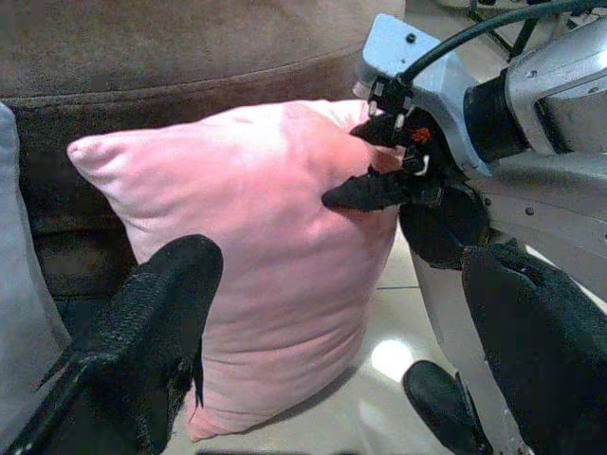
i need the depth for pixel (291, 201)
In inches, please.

11.5 inches

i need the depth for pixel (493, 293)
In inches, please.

3.5 inches

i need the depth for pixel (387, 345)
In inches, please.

25.1 inches

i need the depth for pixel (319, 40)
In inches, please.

14.2 inches

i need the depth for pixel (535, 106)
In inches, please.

8.0 inches

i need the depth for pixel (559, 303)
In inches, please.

2.7 inches

